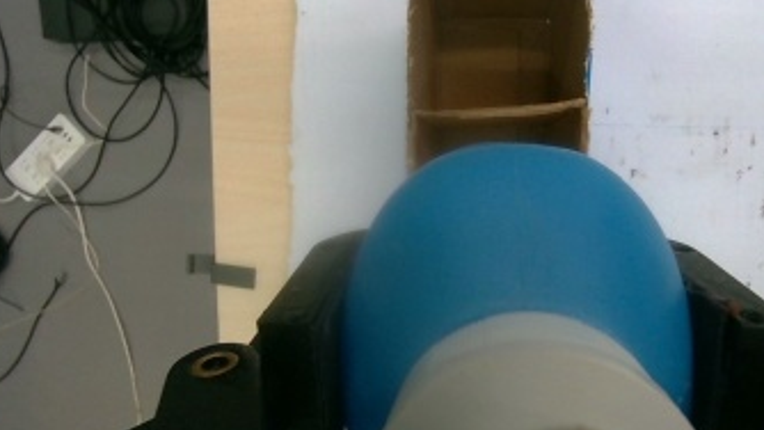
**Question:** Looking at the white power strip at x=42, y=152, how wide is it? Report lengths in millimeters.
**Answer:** approximately 104 mm

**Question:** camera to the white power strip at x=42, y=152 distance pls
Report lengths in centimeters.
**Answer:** approximately 121.7 cm

